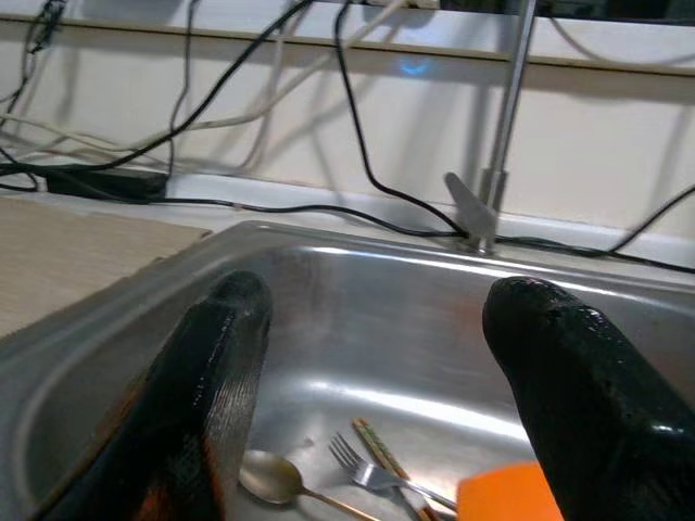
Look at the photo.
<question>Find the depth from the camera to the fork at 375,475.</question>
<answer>37.8 cm</answer>
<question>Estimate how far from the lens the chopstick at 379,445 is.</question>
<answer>41.2 cm</answer>
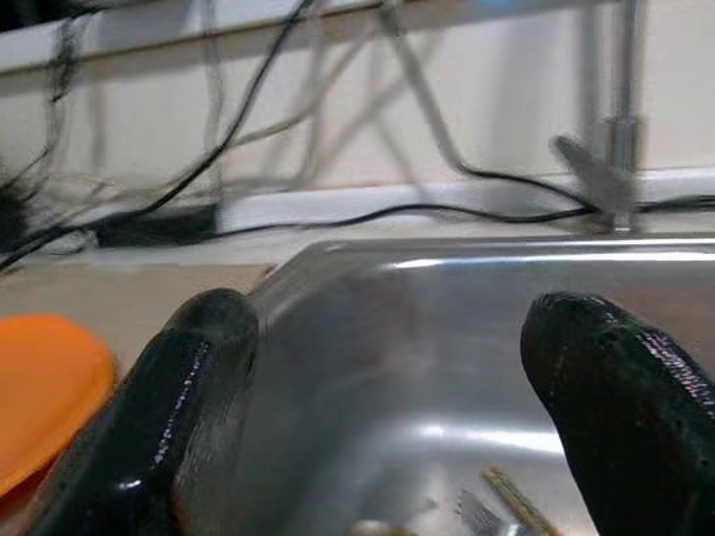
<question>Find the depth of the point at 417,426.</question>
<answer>45.5 cm</answer>
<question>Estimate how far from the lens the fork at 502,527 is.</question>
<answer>38.2 cm</answer>
